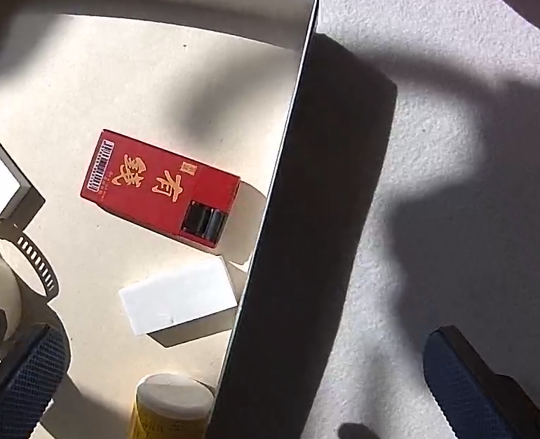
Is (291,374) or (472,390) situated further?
(291,374)

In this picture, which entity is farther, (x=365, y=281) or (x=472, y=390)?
(x=365, y=281)

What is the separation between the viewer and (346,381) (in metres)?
0.20

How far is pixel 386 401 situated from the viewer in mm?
195

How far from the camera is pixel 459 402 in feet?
0.30

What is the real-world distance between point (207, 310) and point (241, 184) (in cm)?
5.7

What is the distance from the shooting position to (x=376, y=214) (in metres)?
0.20

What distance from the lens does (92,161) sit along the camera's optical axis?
0.588ft

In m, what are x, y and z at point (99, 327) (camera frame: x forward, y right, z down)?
(0.198, -0.084, 0.054)

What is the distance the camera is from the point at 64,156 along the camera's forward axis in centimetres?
19.6

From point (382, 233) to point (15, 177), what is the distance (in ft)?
0.59

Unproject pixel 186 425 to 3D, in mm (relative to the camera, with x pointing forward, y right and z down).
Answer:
(163, -33, 86)

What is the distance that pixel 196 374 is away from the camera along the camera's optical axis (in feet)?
0.64

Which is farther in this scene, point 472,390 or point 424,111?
point 424,111

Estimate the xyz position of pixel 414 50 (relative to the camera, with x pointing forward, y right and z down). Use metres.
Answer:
(0.191, 0.071, -0.081)

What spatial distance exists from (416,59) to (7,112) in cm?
21.3

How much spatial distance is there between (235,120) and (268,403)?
0.443 feet

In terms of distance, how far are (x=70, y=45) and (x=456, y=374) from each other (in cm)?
21.8

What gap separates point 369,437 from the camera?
196mm

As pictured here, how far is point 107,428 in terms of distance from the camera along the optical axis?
0.20 meters

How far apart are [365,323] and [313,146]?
0.281ft
